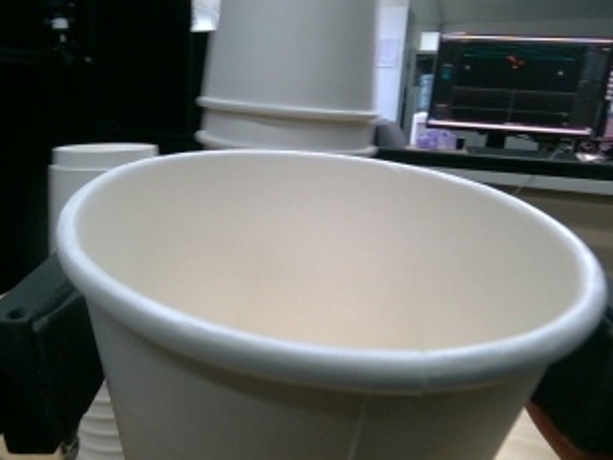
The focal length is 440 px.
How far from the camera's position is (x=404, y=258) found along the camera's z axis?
0.105 metres

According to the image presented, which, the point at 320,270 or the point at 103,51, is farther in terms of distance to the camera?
the point at 103,51

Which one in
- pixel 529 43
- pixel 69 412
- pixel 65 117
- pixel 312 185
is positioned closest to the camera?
pixel 69 412

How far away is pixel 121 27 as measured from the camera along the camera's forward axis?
4.534 ft

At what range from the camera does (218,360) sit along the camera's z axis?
0.043 meters

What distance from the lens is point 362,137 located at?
199 mm

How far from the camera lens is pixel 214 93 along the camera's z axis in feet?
0.630

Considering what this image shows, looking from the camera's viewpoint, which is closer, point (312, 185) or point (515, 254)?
point (515, 254)

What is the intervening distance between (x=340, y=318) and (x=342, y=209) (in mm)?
29

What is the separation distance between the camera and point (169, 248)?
0.299 ft

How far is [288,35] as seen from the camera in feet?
0.576

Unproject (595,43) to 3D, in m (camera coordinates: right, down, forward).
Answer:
(1.055, -0.686, 1.701)

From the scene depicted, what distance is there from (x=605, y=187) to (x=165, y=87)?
4.691 ft

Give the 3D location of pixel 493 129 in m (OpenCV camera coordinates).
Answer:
(0.739, -0.401, 1.814)

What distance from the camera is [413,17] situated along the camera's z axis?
14.980 feet

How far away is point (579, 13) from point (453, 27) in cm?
105.8

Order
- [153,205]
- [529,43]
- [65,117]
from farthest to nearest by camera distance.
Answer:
[529,43], [65,117], [153,205]

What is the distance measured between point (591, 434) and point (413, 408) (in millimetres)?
43

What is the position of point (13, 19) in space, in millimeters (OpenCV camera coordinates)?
(-809, -584, 1122)

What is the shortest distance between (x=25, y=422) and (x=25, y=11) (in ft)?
4.852

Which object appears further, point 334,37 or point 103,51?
point 103,51

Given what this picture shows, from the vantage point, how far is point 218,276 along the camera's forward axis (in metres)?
0.103

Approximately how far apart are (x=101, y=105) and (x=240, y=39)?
1387mm
